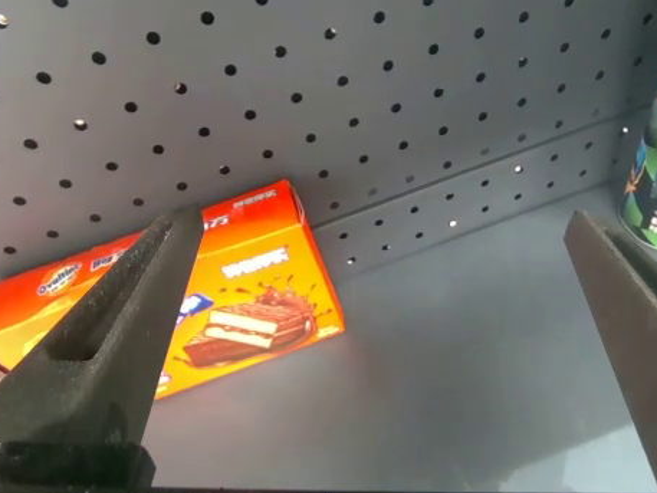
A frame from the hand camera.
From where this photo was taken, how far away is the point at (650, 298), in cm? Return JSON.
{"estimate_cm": 8.8}
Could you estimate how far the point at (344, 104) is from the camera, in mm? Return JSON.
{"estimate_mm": 248}
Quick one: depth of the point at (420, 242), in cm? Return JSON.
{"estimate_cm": 33.1}
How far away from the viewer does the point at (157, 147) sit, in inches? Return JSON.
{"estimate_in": 9.6}
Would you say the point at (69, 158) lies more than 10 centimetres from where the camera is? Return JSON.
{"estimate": true}
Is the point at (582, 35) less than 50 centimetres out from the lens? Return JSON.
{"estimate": true}
